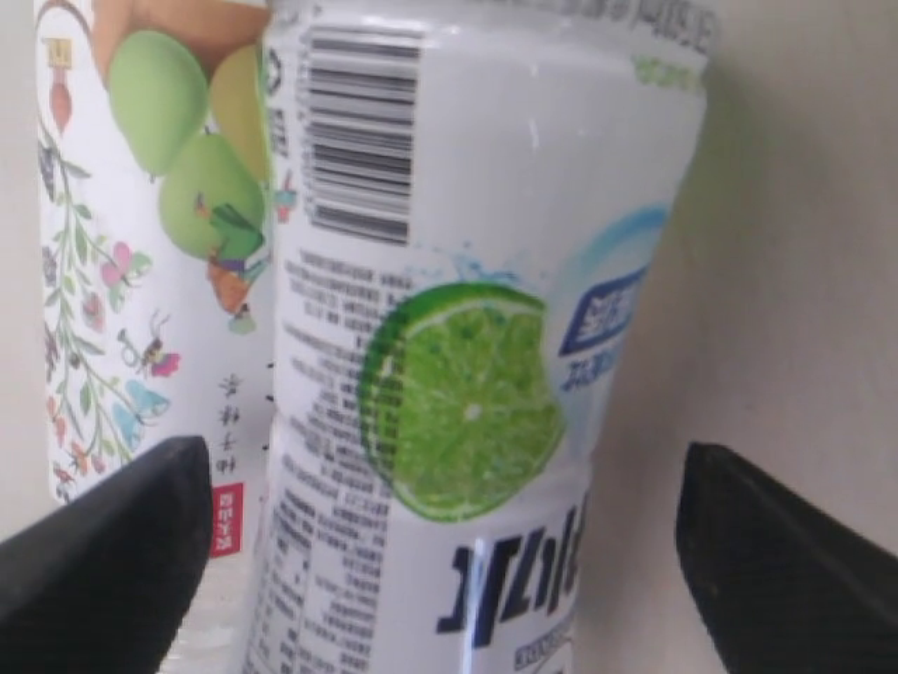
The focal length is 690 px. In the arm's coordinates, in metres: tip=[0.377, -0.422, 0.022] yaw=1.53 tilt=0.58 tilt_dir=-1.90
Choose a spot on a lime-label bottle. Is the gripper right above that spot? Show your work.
Lime-label bottle: pixel (463, 409)
Where the gripper would land: (456, 490)
Offset right in the picture ≈ 0.011 m
Offset up in the picture ≈ 0.022 m
Picture right, in the arm's axes = (cos(yaw), sin(yaw)) = (cos(1.53), sin(1.53)) = (0.041, 0.999)
Picture up, in the arm's axes = (-sin(yaw), cos(yaw)) = (-0.999, 0.041)
Move = offset right * picture right + offset up * picture up = 0.011 * (0.041, 0.999) + 0.022 * (-0.999, 0.041) = (-0.022, 0.012) m
Goal = tip + move = (0.377, -0.422) + (-0.022, 0.012) = (0.355, -0.410) m
Distance to move = sqrt((-0.022)^2 + 0.012^2) = 0.025 m
Lined up (within 0.02 m)? 0.025 >= 0.02, so no
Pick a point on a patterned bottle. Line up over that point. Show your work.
Patterned bottle: pixel (125, 239)
Where the gripper would land: (456, 490)
Offset right in the picture ≈ -0.062 m
Offset up in the picture ≈ 0.042 m
Picture right, in the arm's axes = (cos(yaw), sin(yaw)) = (cos(1.53), sin(1.53)) = (0.041, 0.999)
Picture up, in the arm's axes = (-sin(yaw), cos(yaw)) = (-0.999, 0.041)
Move = offset right * picture right + offset up * picture up = -0.062 * (0.041, 0.999) + 0.042 * (-0.999, 0.041) = (-0.045, -0.060) m
Goal = tip + move = (0.377, -0.422) + (-0.045, -0.060) = (0.332, -0.482) m
Distance to move = sqrt((-0.045)^2 + (-0.060)^2) = 0.075 m
Lined up before moving (within 0.02 m)? 0.075 >= 0.02, so no
